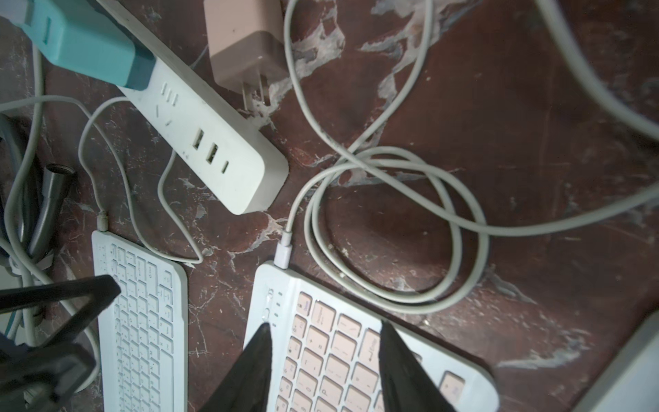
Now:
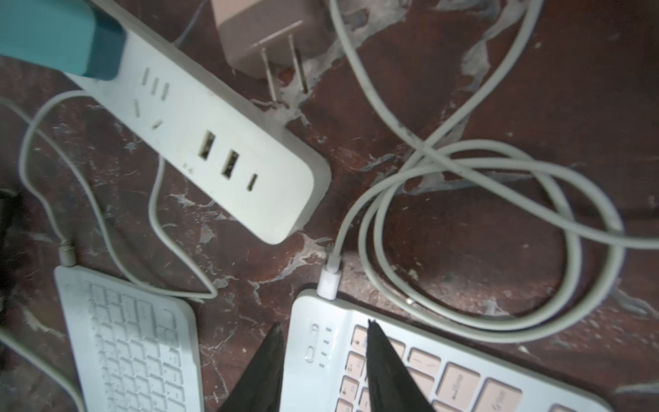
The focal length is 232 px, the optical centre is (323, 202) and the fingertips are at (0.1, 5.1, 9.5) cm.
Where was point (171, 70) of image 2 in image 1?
[180, 85]
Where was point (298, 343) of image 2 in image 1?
[258, 304]
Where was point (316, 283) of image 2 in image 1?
[274, 254]
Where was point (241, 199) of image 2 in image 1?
[217, 180]
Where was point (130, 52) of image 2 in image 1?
[156, 72]
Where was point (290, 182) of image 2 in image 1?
[248, 168]
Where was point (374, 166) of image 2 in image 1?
[319, 163]
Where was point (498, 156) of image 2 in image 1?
[402, 160]
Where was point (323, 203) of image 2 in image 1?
[283, 191]
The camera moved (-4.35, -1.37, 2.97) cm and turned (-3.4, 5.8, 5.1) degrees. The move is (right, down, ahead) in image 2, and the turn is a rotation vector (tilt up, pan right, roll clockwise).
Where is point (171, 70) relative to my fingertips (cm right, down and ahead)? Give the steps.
In image 1: (180, 85)
Lens distortion: small
Without the rotation = (180, 85) rotated by (3.4, -5.8, -5.1) degrees = (128, 73)
Shift in x = 128 - 171 = -43 px
Pixels from centre = 128 - 323 = -195 px
Depth = (focal length · move right - pixels from centre · move ahead) / shift = (232 · (-4.35) - (-195) · 2.97) / (-43) = (-1009.2 - (-579.15)) / (-43) = -430.05 / (-43) = 10.0 cm
Right of the camera ≈ -6.6 cm
Down from the camera ≈ -5.3 cm
Offset = (right, down, depth) - fingertips = (-6.6, -5.3, 10.0) - (0.1, 5.1, 9.5) = (-6.7, -10.4, 0.5) cm
If I closed now, would that point be between the fingertips? no
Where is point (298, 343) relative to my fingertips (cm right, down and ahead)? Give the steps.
In image 1: (258, 304)
Lens distortion: small
Without the rotation = (258, 304) rotated by (3.4, -5.8, -5.1) degrees = (243, 297)
Shift in x = 243 - 298 = -55 px
Pixels from centre = 243 - 323 = -80 px
Depth = (focal length · move right - pixels from centre · move ahead) / shift = (232 · (-4.35) - (-80) · 2.97) / (-55) = (-1009.2 - (-237.6)) / (-55) = -771.6 / (-55) = 14.0 cm
Right of the camera ≈ -1.5 cm
Down from the camera ≈ 7.9 cm
Offset = (right, down, depth) - fingertips = (-1.5, 7.9, 14.0) - (0.1, 5.1, 9.5) = (-1.6, 2.8, 4.5) cm
If I closed now, would that point be between the fingertips? no
